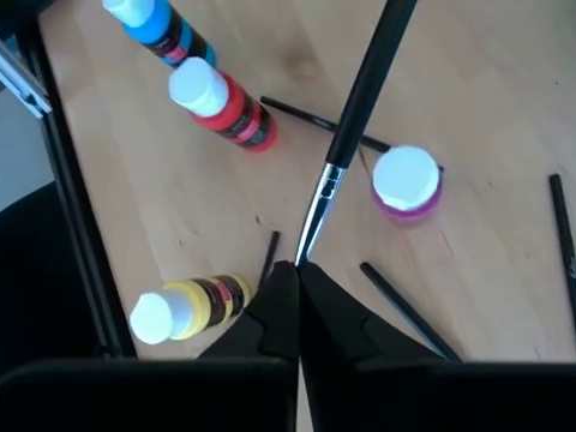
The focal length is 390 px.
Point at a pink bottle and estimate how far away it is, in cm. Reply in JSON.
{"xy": [407, 184], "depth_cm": 16.5}
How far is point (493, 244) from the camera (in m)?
0.238
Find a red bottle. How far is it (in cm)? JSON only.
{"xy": [219, 103], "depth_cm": 21.9}
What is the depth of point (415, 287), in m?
0.251
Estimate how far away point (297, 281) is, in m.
0.090
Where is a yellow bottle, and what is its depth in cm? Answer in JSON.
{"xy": [186, 307], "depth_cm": 21.5}
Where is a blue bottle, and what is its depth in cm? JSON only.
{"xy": [154, 30], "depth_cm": 25.5}
